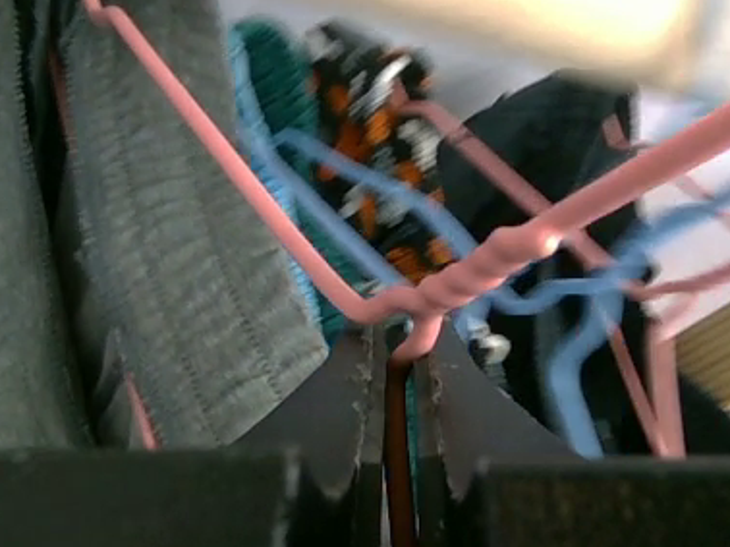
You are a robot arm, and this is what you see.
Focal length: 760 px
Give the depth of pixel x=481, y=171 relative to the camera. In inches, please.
Roughly 17.6 inches.
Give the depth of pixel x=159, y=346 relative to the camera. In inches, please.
Roughly 7.8 inches.
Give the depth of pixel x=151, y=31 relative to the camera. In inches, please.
Roughly 8.7 inches.
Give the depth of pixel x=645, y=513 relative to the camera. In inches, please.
Roughly 1.2 inches.
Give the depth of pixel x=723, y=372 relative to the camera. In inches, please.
Roughly 15.1 inches.
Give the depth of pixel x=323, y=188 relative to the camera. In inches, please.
Roughly 12.3 inches.
